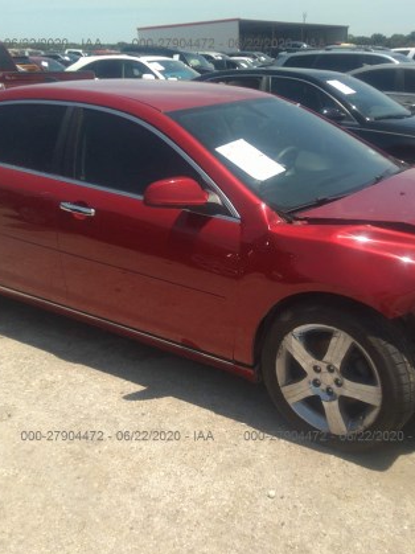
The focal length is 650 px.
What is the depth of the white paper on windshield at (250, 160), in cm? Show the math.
Opposite edges: (215, 149), (285, 170)
True size: about 36.7 cm
Size in pixels = sqrt((285 - 215)^2 + (170 - 149)^2) = 73 px
Distance from the camera = focal length * true size / size in pixels = 650 * 36.7 / 73 = 326.8 cm
